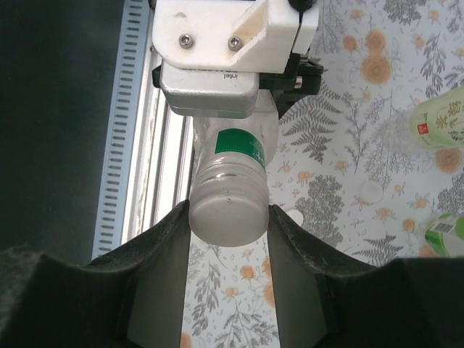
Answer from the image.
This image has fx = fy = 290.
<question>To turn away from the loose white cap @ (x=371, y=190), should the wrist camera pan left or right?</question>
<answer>Left</answer>
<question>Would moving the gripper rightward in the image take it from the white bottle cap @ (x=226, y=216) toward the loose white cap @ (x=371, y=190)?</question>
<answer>Yes</answer>
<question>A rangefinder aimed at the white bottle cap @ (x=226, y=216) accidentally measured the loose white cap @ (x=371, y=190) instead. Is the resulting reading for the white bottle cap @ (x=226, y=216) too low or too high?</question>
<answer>Too high</answer>
